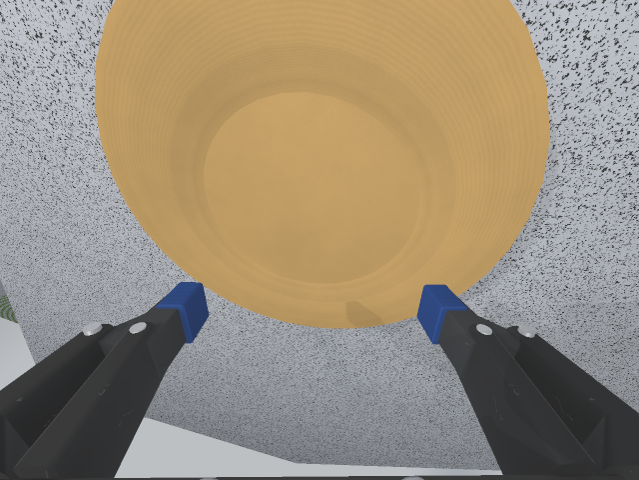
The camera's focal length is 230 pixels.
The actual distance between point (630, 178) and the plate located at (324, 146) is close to 149 millimetres.
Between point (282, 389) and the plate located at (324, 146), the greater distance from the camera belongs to point (282, 389).
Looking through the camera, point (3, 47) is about 116 millimetres away.
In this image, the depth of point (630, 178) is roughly 112 millimetres.
